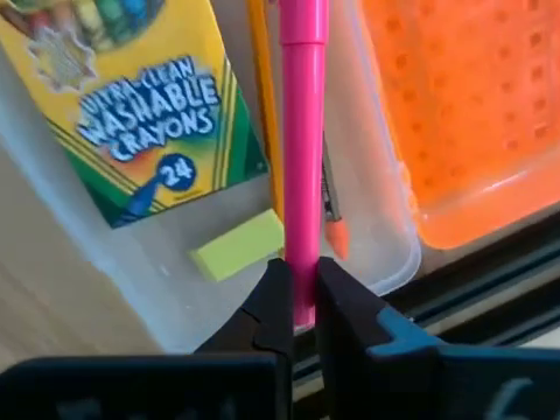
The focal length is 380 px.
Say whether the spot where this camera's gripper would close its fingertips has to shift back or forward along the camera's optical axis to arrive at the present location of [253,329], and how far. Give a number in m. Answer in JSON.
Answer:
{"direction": "back", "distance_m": 0.044}

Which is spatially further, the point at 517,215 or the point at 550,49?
the point at 517,215

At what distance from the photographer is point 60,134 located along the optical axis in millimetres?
140

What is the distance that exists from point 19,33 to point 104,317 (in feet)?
0.480

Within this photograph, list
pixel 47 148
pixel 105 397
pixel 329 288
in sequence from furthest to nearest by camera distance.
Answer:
pixel 47 148 → pixel 329 288 → pixel 105 397

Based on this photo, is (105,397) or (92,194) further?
(92,194)

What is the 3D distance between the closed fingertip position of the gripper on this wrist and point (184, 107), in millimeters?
79

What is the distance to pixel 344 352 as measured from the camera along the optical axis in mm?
67

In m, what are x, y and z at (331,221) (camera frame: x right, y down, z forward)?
(0.028, 0.006, 0.211)

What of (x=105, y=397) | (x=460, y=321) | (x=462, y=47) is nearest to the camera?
(x=105, y=397)

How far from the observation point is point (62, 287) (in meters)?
0.195

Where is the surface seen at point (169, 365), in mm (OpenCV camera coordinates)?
(-10, 14, 34)

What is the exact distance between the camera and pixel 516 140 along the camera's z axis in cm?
21.4

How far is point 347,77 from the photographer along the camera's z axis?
0.182 metres

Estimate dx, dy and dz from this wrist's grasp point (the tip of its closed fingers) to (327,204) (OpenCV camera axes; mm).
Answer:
(19, -22, 96)

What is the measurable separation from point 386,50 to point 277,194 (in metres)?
0.086

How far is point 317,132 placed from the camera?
90mm

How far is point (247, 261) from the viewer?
207 mm

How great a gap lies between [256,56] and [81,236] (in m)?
0.122

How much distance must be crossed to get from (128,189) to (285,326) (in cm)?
11.0

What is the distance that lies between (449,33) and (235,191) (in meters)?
0.129

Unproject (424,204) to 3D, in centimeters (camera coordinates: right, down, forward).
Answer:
(8.1, -0.3, 21.7)

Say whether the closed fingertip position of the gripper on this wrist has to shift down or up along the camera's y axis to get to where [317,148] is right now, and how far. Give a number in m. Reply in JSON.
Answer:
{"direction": "up", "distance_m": 0.034}

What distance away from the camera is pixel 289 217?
0.095 m

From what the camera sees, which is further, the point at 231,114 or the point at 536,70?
the point at 536,70

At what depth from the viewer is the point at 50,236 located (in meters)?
0.183
